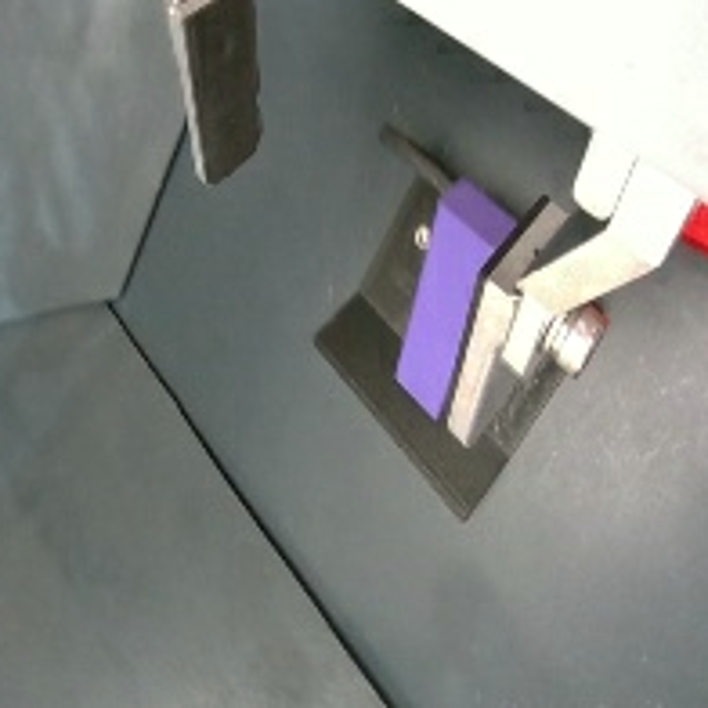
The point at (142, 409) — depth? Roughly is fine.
Around 43 cm.

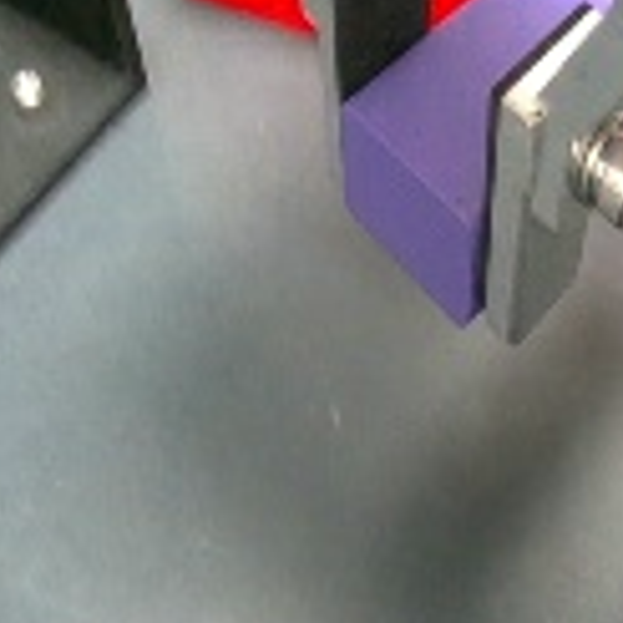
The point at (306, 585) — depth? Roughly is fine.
Around 20 cm.

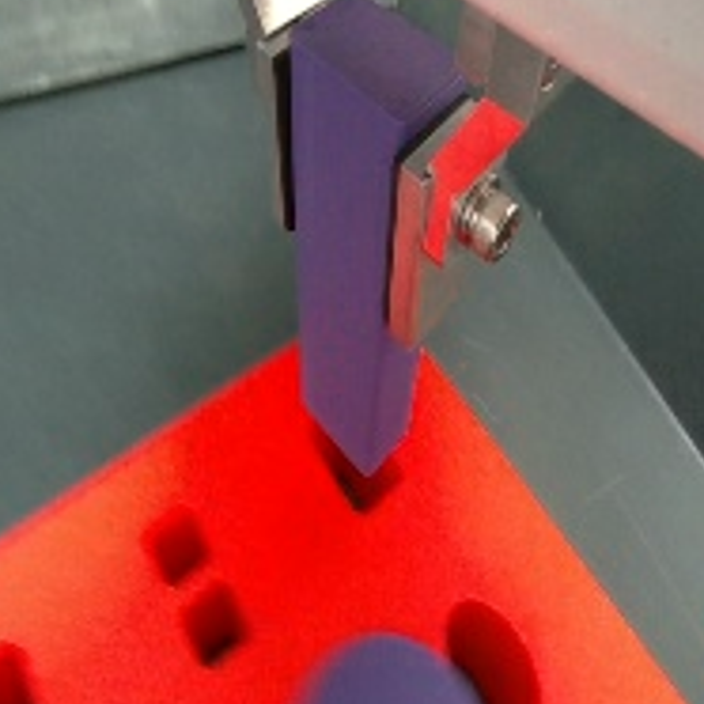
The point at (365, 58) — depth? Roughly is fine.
Around 13 cm.

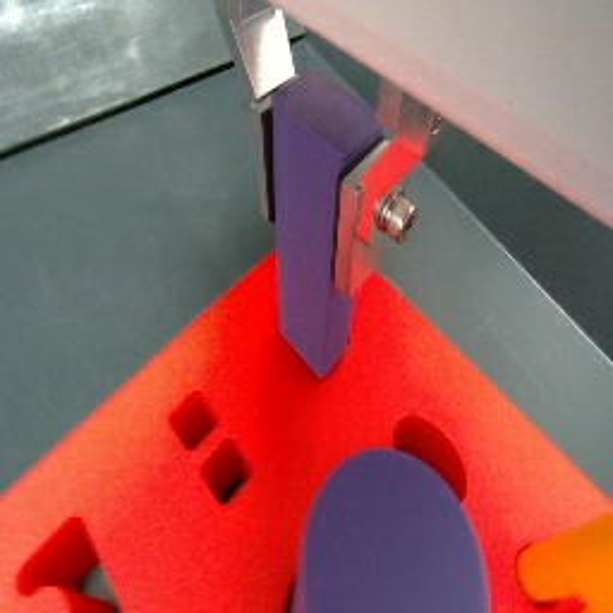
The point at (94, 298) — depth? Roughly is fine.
Around 27 cm.

